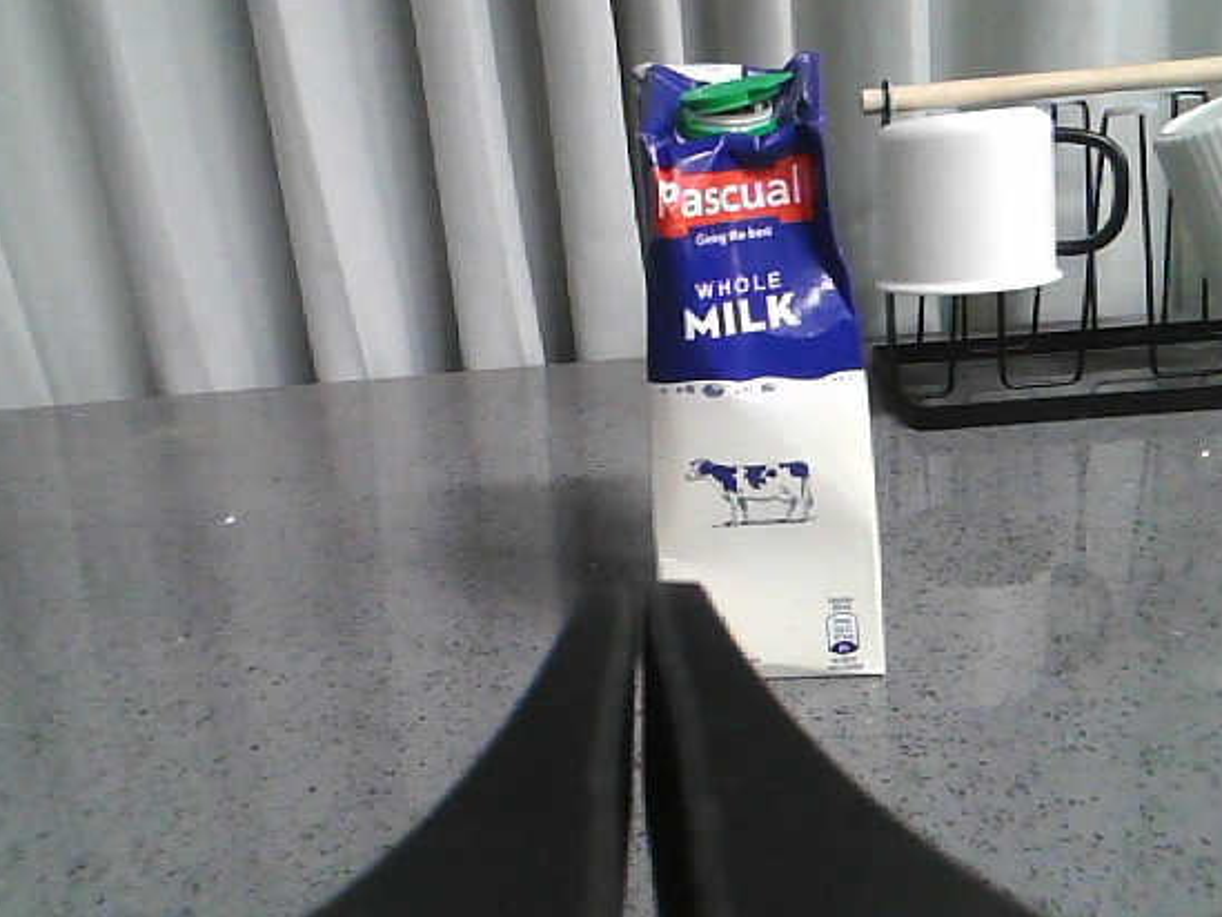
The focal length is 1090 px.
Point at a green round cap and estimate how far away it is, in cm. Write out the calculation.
Location: (731, 96)
Edges: (681, 105), (782, 85)
Span in the image = √((782 − 681)² + (105 − 85)²) = 103 px
Actual span ≈ 3.0 cm
Distance = focal length × actual span ÷ span in the image = 1090 × 3.0 ÷ 103 = 31.7 cm
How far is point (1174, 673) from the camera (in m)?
0.349
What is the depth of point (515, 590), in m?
0.444
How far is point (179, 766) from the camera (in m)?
0.348
